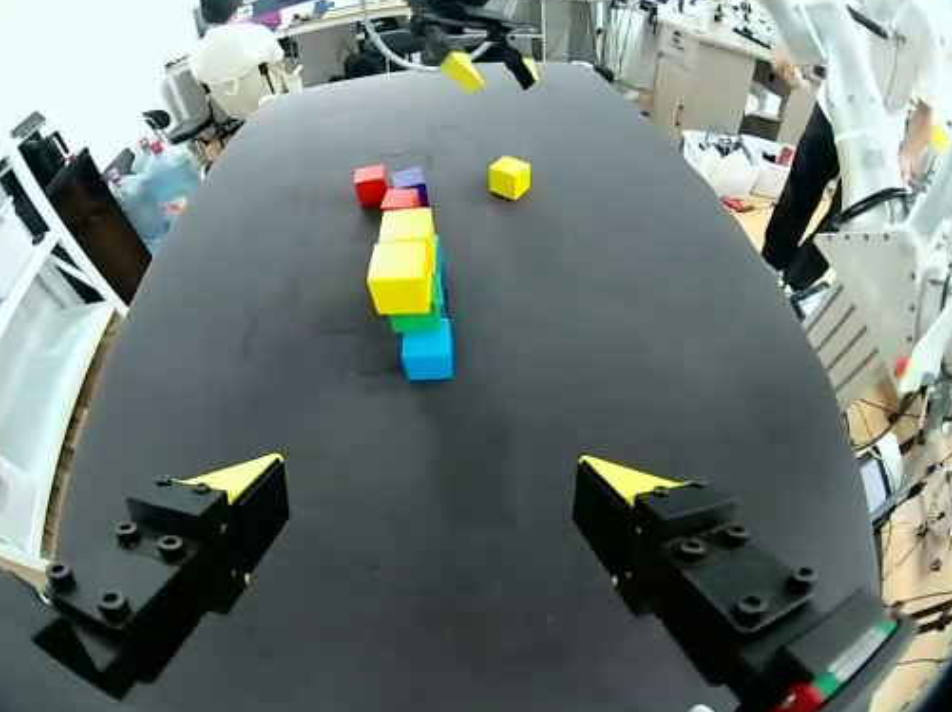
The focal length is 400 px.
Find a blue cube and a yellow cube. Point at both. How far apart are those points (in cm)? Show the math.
Blue cube: at (424, 350), depth ~ 24.8 cm
Yellow cube: at (399, 268), depth ~ 21.1 cm
Offset across the image ~ 4.8 cm
Depth offset = 24.8 - 21.1 = 3.7 cm
Total distance = sqrt(offset across the image**2 + depth offset**2) = sqrt(4.8**2 + 3.7**2) = 6.1 cm
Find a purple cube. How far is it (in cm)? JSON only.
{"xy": [403, 179], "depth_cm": 37.4}
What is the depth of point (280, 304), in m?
0.329
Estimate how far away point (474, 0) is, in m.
0.334
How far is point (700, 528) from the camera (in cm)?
6.0
